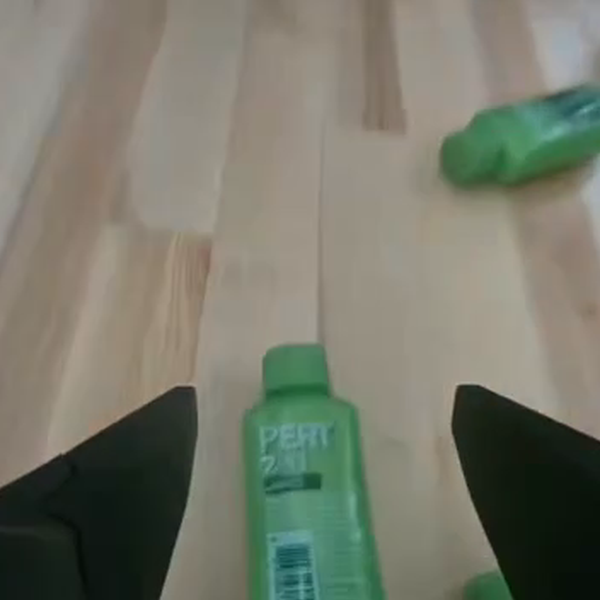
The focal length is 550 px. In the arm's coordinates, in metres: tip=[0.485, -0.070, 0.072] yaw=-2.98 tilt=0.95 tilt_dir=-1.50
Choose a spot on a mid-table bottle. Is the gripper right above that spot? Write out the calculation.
Mid-table bottle: pixel (305, 496)
Going straight down, the gripper lands at: (295, 493)
Offset right in the image ≈ 0.004 m
Offset up in the image ≈ -0.002 m
Image right, in the arm's axes = (cos(yaw), sin(yaw)) = (cos(-2.98), sin(-2.98)) = (-0.987, -0.161)
Image up, in the arm's axes = (-sin(yaw), cos(yaw)) = (0.161, -0.987)
Move = offset right × image right + offset up × image up = 0.004 × (-0.987, -0.161) + (-0.002) × (0.161, -0.987) = (-0.004, 0.001) m
Target = tip + move = (0.485, -0.070) + (-0.004, 0.001) = (0.481, -0.069) m
Length of the move = √((-0.004)² + 0.001²) = 0.004 m
Lined up (within 0.02 m)? 0.004 < 0.02, so yes
